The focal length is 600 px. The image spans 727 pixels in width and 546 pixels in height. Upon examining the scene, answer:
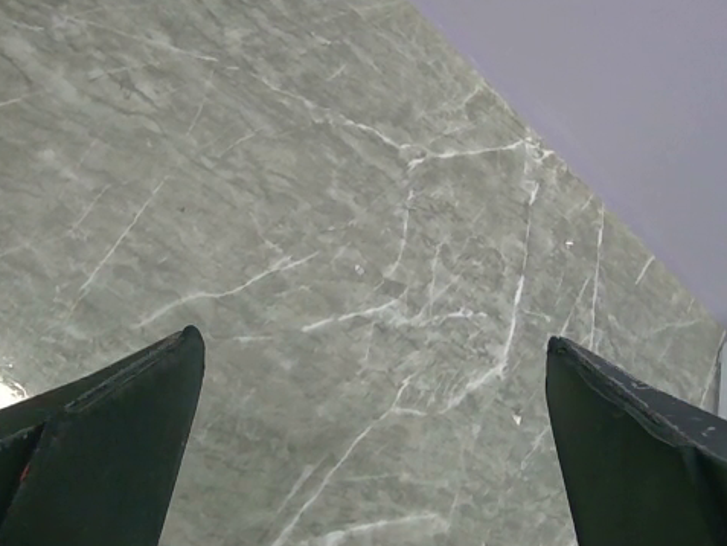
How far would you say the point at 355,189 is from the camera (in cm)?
45.2

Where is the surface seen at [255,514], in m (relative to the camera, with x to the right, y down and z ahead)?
(-0.061, 0.136, 0.338)

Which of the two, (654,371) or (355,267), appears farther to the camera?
(654,371)

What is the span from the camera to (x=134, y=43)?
39.0cm

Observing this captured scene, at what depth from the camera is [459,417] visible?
439mm

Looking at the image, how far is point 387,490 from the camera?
1.272 ft

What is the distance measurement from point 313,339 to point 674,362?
1.422ft

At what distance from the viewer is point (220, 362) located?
13.96 inches

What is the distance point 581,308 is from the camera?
55.8cm

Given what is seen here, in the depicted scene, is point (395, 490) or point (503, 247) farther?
point (503, 247)

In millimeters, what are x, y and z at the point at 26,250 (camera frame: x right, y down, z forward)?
(-175, -11, 318)

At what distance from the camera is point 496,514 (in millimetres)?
429

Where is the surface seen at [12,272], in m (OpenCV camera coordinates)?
(-0.178, 0.000, 0.312)

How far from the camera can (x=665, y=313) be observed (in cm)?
63.9

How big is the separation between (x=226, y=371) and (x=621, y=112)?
0.439 meters

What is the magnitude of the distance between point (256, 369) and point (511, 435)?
0.706 feet

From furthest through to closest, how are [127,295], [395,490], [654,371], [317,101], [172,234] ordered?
1. [654,371]
2. [317,101]
3. [395,490]
4. [172,234]
5. [127,295]

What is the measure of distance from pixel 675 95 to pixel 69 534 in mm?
577

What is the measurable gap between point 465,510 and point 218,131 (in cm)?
31.1

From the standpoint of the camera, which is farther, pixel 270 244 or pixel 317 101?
pixel 317 101

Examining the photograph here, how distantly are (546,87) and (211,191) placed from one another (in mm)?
354

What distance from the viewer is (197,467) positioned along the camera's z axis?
33.0 cm

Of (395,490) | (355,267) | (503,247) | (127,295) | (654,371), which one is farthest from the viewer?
(654,371)
